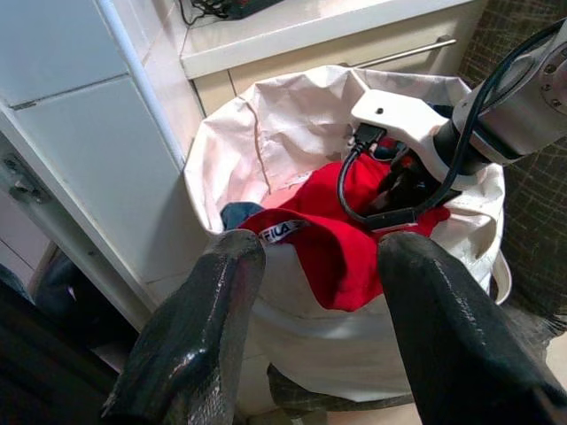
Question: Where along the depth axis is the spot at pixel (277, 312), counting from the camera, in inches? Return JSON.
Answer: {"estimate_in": 13.9}

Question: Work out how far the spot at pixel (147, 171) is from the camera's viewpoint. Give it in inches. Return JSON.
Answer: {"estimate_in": 16.3}

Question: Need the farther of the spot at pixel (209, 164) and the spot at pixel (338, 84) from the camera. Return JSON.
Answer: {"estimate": "spot at pixel (338, 84)"}

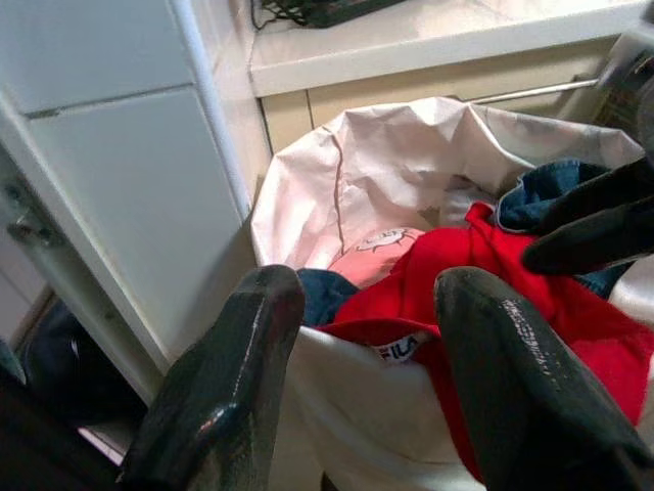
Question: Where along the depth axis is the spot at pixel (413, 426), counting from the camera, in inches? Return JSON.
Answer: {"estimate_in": 9.6}

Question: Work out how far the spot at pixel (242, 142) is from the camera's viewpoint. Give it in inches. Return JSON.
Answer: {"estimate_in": 14.8}

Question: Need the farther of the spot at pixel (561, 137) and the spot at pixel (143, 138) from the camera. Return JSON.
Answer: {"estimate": "spot at pixel (561, 137)"}

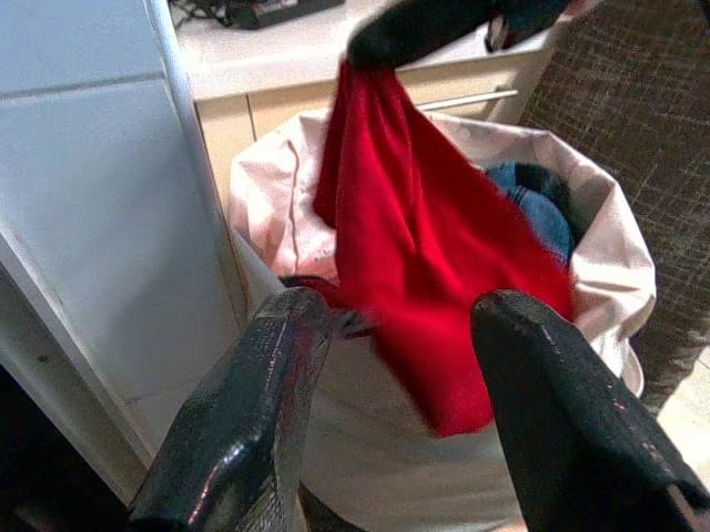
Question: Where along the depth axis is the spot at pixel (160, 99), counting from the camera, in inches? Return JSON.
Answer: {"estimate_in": 11.2}

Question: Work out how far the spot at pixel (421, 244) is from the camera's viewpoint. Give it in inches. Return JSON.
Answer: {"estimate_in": 10.4}

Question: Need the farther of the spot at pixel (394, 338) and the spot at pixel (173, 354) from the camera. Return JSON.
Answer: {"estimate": "spot at pixel (173, 354)"}

